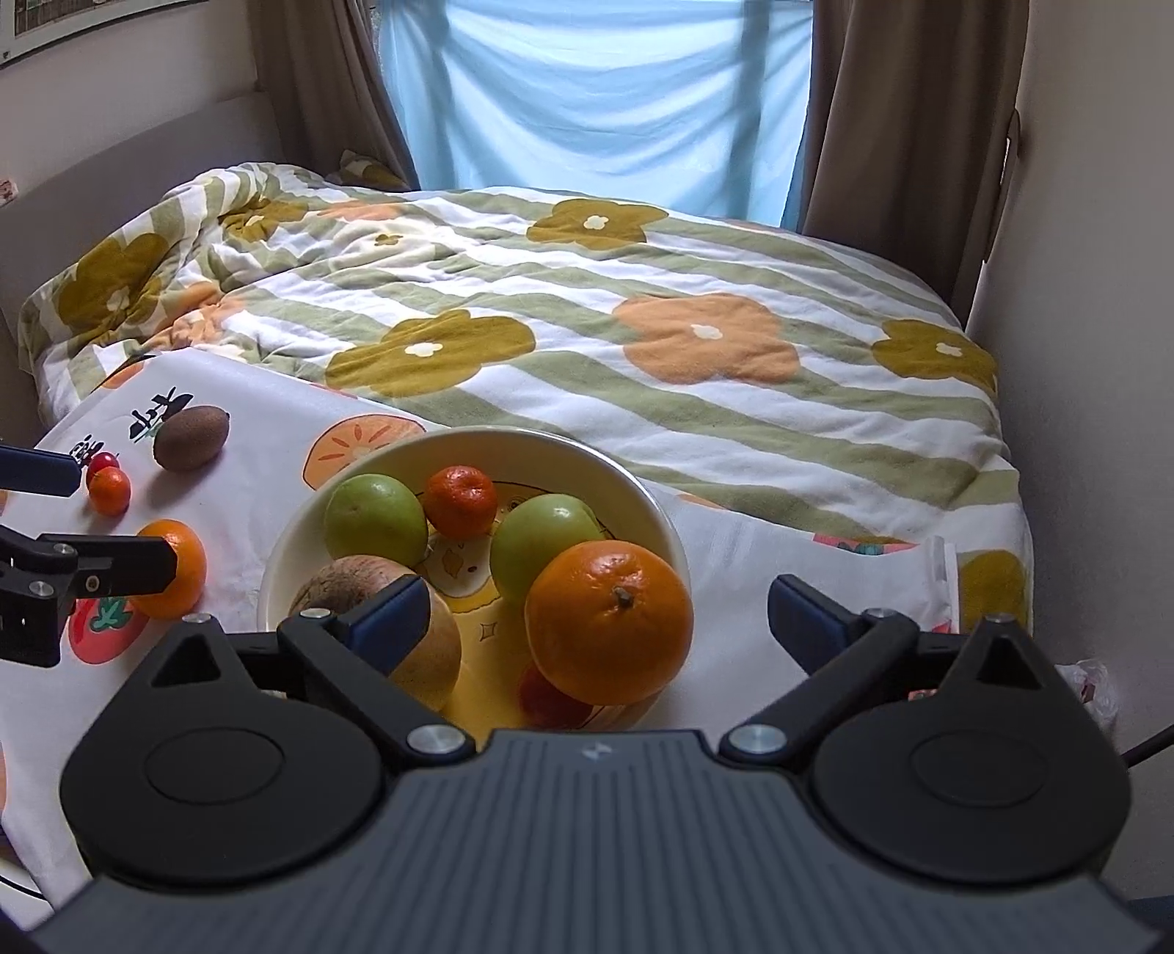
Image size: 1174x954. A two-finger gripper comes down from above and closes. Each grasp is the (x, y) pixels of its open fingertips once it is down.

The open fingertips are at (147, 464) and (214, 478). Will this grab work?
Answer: No

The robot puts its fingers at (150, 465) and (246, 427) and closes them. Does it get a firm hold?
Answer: Yes

